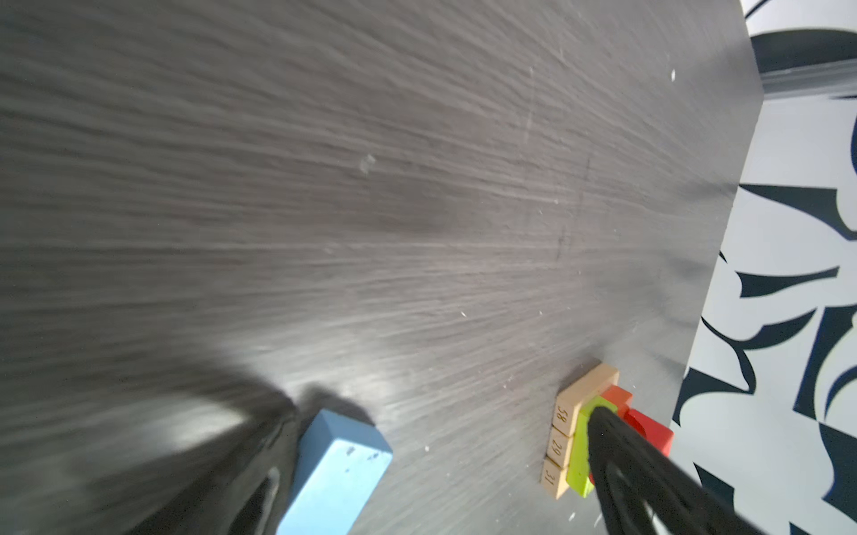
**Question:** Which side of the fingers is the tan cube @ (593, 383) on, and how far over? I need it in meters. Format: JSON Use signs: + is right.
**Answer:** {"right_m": 0.122}

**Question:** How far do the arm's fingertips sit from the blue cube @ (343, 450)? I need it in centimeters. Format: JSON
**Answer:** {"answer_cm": 3.1}

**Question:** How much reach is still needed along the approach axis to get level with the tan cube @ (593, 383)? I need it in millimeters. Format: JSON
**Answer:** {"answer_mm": 104}

